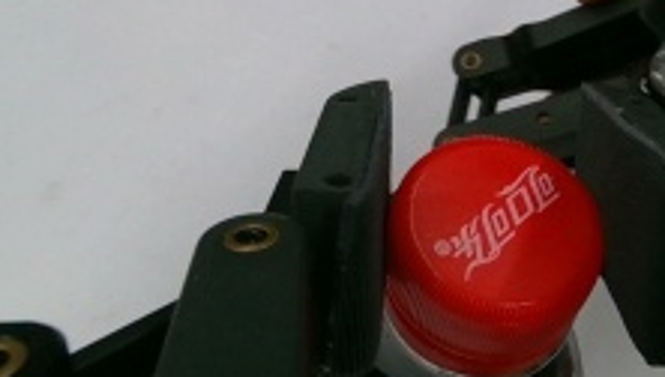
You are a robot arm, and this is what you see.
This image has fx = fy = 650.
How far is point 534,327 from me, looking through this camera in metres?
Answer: 0.082 m
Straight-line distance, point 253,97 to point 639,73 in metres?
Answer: 0.221 m
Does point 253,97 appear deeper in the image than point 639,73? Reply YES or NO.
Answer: YES
